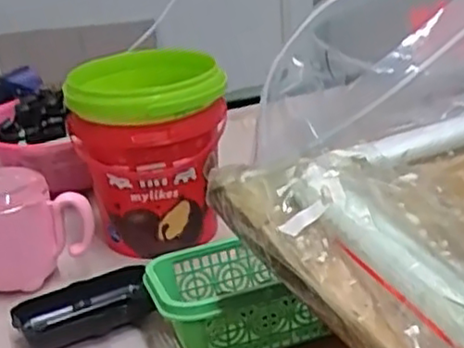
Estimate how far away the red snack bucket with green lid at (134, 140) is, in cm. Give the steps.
Endpoints: (145, 49), (144, 258)
True size ≈ 18.6 cm
Size in the image = √((145 - 144)² + (258 - 49)²) = 209 px
Focal length ≈ 680 px
Distance from the camera = focal length × true size / size in the image = 680 × 18.6 / 209 = 60.5 cm
